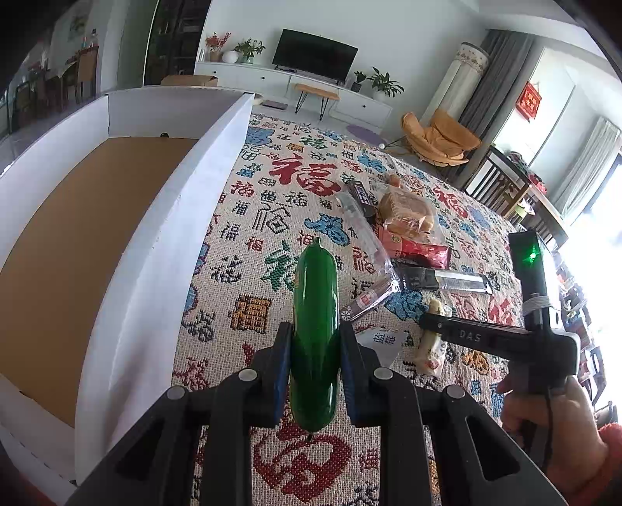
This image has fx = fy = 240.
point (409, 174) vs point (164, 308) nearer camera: point (164, 308)
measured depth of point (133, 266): 0.087 m
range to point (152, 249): 0.097 m
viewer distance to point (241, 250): 0.238 m
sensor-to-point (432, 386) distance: 0.205 m
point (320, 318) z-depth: 0.108 m
